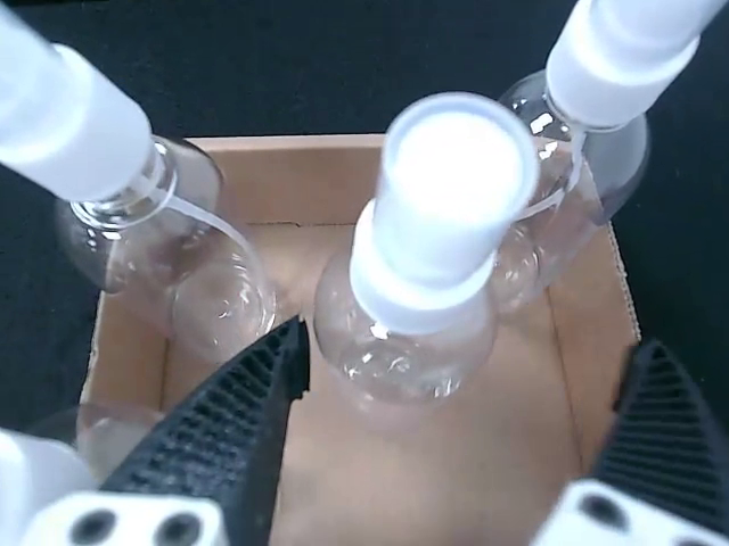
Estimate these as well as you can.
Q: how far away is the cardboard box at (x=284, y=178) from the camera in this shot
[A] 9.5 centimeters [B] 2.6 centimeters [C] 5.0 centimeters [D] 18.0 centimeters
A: D
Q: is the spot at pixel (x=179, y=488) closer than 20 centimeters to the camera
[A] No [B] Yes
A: B
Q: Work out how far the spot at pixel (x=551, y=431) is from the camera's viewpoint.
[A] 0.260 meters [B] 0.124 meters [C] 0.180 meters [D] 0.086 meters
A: C
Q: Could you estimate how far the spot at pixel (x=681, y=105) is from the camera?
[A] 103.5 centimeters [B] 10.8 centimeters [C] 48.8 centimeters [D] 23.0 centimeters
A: D
